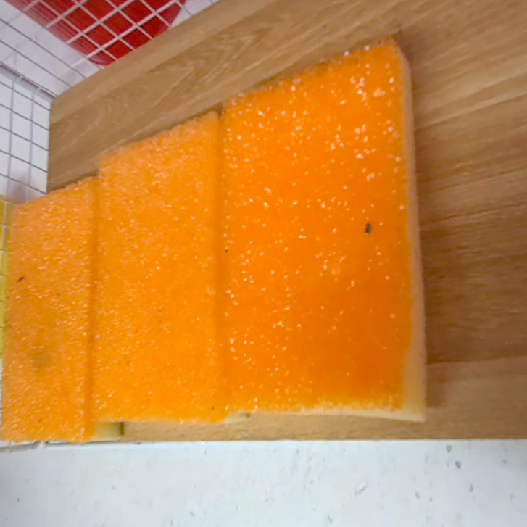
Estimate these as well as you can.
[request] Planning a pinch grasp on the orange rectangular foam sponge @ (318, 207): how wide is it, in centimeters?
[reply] about 7.0 centimeters
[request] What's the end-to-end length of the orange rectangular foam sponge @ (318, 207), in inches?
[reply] about 4.4 inches
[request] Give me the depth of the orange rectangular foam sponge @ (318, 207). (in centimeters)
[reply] about 16.4 centimeters
